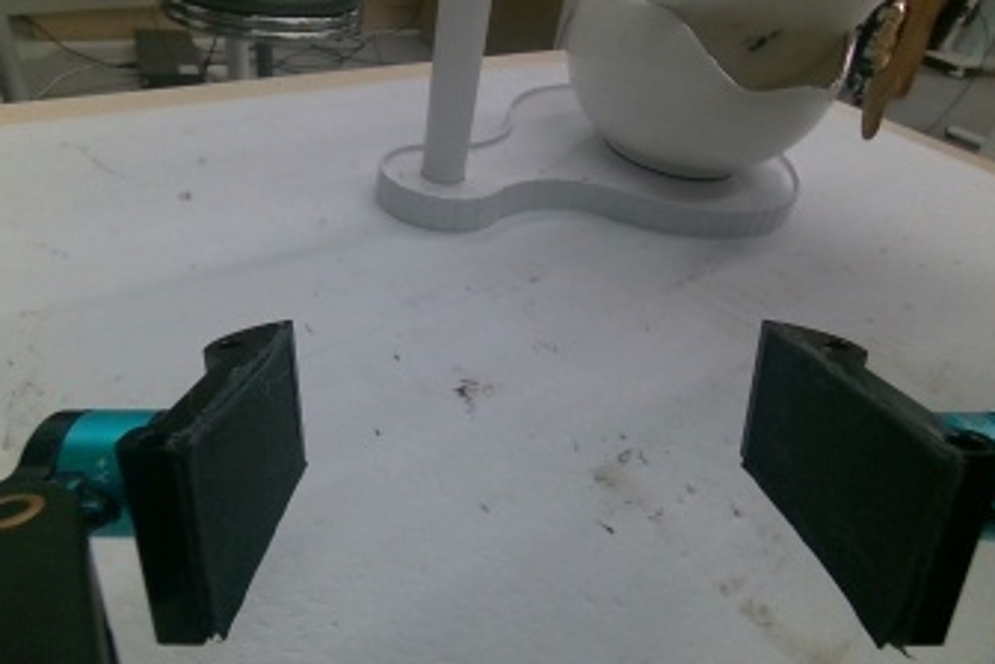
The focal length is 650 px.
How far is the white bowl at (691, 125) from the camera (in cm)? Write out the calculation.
Actual span ~ 12.1 cm
Edges: (570, 72), (821, 114)
Apparent span = sqrt((821 - 570)**2 + (114 - 72)**2) = 254 px
Distance from the camera = focal length * actual span / apparent span = 650 * 12.1 / 254 = 31.0 cm
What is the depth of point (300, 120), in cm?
34.6
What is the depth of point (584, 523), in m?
0.176
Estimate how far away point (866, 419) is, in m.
0.080
